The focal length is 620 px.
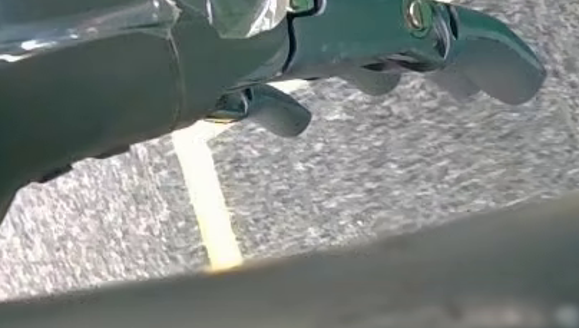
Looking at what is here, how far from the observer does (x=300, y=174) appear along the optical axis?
549mm

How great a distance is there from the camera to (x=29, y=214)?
26.47 inches

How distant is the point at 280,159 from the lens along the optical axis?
21.94 inches

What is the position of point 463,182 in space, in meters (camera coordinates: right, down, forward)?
(0.141, 0.015, 0.489)

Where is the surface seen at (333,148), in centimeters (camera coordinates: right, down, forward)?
(3.9, -1.3, 53.6)

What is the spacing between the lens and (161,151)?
0.607 m

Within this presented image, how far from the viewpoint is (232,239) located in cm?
57.6

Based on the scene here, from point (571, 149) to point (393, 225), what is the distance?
0.156 m

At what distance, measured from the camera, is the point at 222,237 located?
0.580 m

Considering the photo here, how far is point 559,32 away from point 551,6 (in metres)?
0.021

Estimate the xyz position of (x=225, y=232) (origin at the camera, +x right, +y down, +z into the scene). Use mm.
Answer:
(-56, 64, 579)

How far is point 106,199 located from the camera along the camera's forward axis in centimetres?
63.3

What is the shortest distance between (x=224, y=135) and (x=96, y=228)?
0.550 ft

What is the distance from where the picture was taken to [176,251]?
23.64 inches

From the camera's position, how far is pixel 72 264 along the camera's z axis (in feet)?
2.135
